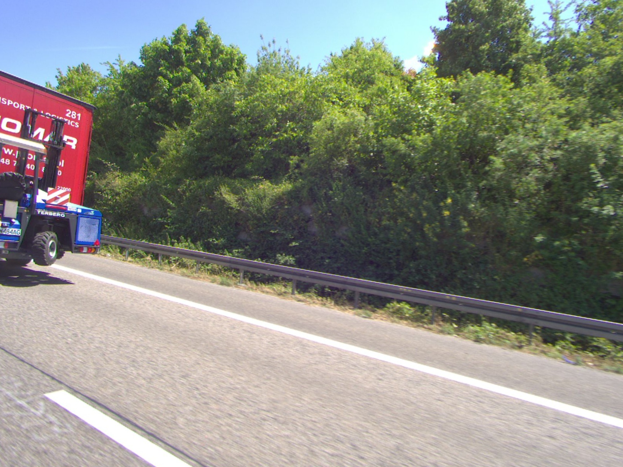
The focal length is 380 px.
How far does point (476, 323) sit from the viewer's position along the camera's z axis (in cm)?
1002

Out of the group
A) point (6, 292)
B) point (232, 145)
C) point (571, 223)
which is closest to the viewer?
point (6, 292)

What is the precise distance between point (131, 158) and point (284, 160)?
11.5 m

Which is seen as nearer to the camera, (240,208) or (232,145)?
(240,208)

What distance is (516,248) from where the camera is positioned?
37.6 feet

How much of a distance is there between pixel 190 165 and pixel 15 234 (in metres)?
13.5

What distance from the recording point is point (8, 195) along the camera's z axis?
7.05 metres

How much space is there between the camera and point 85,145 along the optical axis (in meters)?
7.78

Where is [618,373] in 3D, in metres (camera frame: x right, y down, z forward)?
(5.23, 2.30, 6.52)

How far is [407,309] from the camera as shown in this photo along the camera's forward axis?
9.53m

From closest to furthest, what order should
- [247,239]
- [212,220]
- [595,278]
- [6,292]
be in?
[6,292]
[595,278]
[247,239]
[212,220]

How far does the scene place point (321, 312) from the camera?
8.87m

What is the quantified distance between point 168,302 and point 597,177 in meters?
10.8

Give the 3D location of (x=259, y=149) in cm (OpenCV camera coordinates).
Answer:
(-229, -357, 1701)

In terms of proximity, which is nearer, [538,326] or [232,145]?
[538,326]

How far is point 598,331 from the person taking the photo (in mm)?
7142

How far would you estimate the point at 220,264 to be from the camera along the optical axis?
1212 centimetres

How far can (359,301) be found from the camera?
10287 millimetres

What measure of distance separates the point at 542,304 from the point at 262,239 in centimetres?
960

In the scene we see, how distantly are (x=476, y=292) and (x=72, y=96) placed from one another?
1075 cm

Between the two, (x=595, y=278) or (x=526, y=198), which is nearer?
(x=595, y=278)

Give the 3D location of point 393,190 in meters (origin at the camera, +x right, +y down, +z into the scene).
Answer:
(2.96, -1.47, 13.89)

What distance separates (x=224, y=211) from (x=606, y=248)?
42.7ft
